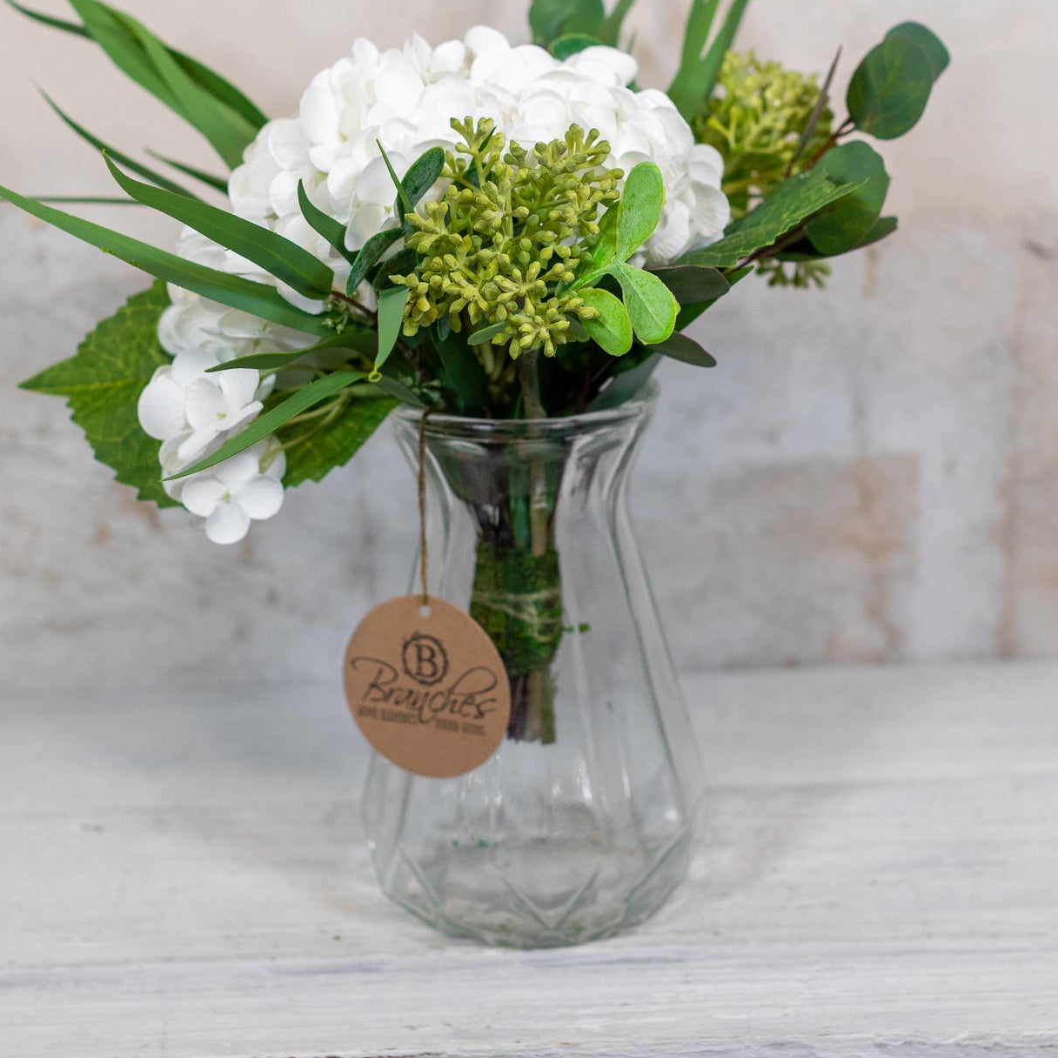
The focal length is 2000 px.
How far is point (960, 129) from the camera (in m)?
0.805
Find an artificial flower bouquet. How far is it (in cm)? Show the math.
Pixel: (464, 245)
Endpoints: (34, 389), (946, 64)
Span in pixels = sqrt((946 - 34)^2 + (389 - 64)^2) = 968 px
Physical span: about 28.9 cm
Depth = focal length * physical span / span in pixels = 2000 * 28.9 / 968 = 59.7 cm
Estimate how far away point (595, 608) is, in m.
0.659
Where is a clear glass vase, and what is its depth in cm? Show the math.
Pixel: (571, 692)
Endpoints: (544, 420), (548, 945)
Span in pixels = sqrt((548 - 544)^2 + (945 - 420)^2) = 525 px
Physical span: about 17.2 cm
Depth = focal length * physical span / span in pixels = 2000 * 17.2 / 525 = 65.5 cm
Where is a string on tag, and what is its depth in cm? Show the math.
Pixel: (423, 518)
Endpoints: (423, 615), (425, 411)
Span in pixels = sqrt((425 - 423)^2 + (615 - 411)^2) = 204 px
Physical span: about 6.4 cm
Depth = focal length * physical span / span in pixels = 2000 * 6.4 / 204 = 62.7 cm
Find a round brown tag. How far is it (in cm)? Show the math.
Pixel: (427, 686)
Endpoints: (381, 605), (472, 768)
Span in pixels = sqrt((472 - 381)^2 + (768 - 605)^2) = 187 px
Physical span: about 6.0 cm
Depth = focal length * physical span / span in pixels = 2000 * 6.0 / 187 = 64.2 cm
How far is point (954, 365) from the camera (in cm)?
82.9
